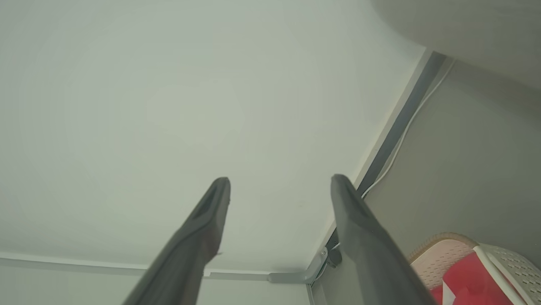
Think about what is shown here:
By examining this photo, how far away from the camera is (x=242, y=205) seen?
797 mm

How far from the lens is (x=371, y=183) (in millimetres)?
813

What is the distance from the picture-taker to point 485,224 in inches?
18.32

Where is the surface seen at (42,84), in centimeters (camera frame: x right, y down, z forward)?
(-49.6, -14.8, 55.2)

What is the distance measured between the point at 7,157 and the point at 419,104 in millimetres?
1079

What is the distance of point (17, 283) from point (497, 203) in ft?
4.273

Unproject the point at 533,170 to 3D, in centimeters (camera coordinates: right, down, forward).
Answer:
(45.2, 3.0, 40.6)

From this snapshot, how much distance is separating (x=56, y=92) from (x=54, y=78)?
3.1cm

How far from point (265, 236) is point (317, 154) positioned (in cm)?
35.3

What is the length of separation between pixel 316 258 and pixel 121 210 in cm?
69.7

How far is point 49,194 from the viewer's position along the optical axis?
0.686 metres

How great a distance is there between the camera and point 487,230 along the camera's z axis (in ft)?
1.507

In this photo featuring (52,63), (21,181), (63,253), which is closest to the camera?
(52,63)

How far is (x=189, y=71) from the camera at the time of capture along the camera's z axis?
1.927ft

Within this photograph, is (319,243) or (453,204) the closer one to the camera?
(453,204)

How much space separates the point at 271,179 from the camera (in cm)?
76.5

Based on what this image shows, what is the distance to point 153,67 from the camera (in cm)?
57.0

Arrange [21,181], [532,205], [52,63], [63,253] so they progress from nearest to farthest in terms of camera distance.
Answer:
[532,205]
[52,63]
[21,181]
[63,253]

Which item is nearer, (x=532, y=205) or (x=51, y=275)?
(x=532, y=205)

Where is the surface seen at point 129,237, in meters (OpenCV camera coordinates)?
(-0.442, 0.265, 0.793)

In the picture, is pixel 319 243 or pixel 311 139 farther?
pixel 319 243

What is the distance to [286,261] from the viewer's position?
0.957m

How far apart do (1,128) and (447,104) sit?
41.96 inches
